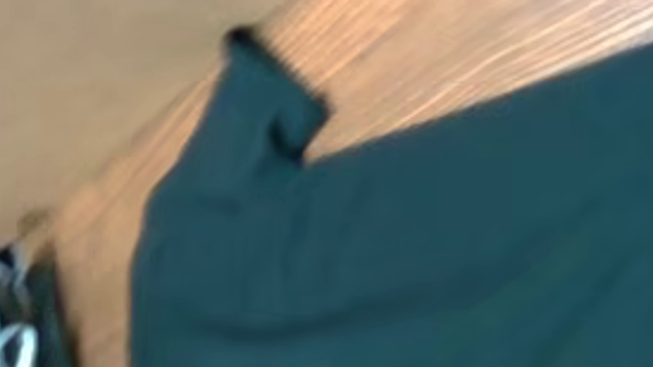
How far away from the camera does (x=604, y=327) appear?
1.260 feet

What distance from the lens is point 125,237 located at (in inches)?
28.55

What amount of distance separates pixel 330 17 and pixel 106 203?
0.337 meters

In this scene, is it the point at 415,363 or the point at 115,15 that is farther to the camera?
the point at 115,15

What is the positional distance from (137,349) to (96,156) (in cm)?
19.3

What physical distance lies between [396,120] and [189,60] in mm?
211

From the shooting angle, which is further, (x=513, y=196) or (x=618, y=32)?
(x=513, y=196)

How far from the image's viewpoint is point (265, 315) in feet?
1.859

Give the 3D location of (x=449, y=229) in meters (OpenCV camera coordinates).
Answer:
(0.070, 0.027, 0.455)

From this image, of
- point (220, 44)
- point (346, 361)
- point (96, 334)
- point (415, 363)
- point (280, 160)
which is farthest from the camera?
point (96, 334)

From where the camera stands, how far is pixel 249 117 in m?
0.583

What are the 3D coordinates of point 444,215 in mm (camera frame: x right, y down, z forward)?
(68, 19, 459)

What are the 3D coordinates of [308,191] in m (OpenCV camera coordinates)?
(-0.013, 0.006, 0.544)

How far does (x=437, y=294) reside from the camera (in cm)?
45.8

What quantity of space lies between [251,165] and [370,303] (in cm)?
15.2

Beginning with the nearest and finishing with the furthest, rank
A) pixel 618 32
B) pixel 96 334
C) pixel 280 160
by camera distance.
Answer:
pixel 618 32 < pixel 280 160 < pixel 96 334

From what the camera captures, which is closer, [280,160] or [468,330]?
[468,330]

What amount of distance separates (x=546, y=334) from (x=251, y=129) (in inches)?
10.75

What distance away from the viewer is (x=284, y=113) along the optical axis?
0.562 meters

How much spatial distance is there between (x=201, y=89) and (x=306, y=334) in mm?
236

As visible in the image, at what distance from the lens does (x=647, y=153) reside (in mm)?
376

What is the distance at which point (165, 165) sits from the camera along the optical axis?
685 mm

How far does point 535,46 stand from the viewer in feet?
1.393
